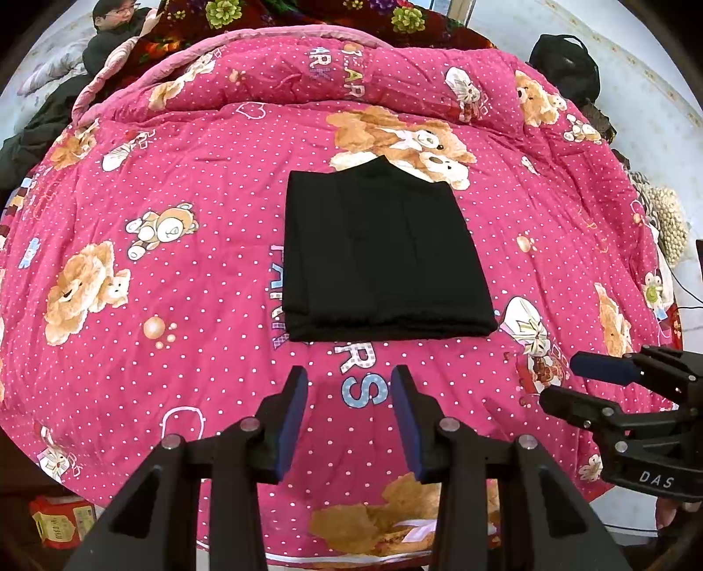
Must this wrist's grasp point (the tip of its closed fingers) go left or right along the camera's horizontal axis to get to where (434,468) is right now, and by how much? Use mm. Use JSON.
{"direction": "right", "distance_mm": 25}

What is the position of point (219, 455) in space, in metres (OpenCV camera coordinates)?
(-0.036, 0.044, 0.062)

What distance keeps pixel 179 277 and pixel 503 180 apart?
18.92 inches

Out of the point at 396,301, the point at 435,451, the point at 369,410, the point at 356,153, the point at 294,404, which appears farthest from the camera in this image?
the point at 356,153

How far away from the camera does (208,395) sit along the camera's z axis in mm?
208

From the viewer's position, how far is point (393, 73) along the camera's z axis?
0.33 metres

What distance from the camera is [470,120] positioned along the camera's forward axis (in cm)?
42.2

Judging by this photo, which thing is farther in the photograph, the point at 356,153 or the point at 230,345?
the point at 356,153

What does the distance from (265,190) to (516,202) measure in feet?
1.20

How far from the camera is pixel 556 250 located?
1.046 ft

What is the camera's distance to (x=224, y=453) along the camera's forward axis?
0.06 metres

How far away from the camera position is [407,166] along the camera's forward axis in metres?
0.34

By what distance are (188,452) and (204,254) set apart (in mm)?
244

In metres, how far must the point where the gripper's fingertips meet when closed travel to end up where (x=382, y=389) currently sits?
0.11

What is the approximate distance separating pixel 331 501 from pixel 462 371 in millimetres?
174

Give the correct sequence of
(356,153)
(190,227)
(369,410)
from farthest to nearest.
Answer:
(356,153) > (190,227) > (369,410)

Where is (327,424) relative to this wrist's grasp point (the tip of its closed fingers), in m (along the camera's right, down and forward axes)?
(-0.017, 0.068, 0.080)

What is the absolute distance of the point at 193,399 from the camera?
0.670 feet

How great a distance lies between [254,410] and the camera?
206mm

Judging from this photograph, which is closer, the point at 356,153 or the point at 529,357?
the point at 529,357

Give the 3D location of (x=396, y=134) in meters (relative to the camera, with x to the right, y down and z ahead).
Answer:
(0.080, -0.269, 0.375)

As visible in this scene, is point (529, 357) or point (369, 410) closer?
point (369, 410)

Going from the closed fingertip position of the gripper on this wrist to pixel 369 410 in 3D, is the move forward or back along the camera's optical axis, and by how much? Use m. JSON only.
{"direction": "forward", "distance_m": 0.088}

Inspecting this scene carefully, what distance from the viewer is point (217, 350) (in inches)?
8.96

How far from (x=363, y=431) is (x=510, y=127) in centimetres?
60.8

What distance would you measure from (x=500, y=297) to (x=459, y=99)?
1.276ft

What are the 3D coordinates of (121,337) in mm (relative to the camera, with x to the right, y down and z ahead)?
(-239, 38, 211)
